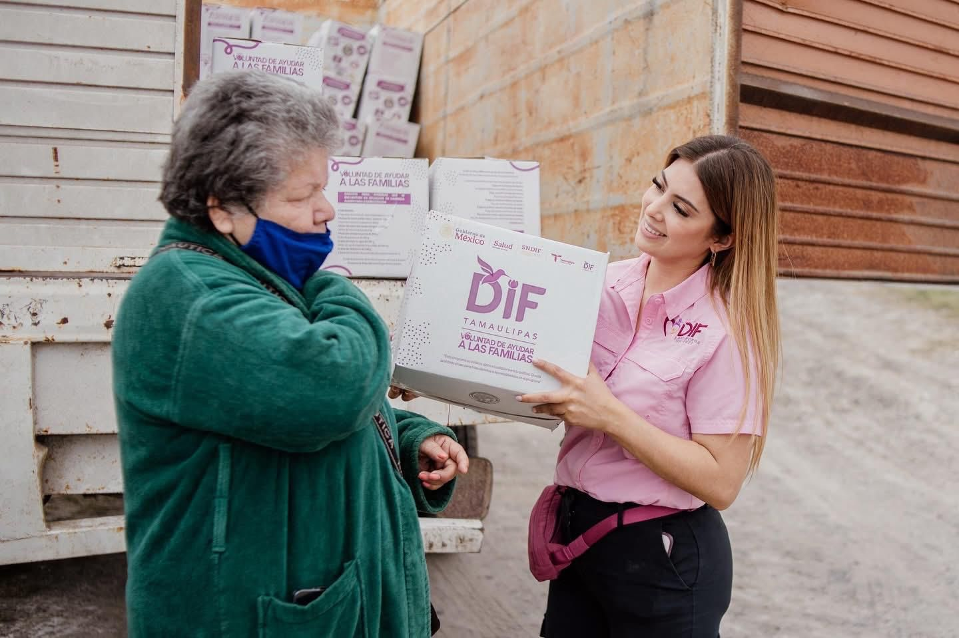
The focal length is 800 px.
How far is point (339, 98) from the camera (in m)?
5.289
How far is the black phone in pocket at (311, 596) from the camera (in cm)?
129.9
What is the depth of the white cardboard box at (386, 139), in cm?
530.5
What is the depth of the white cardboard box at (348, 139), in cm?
513.7
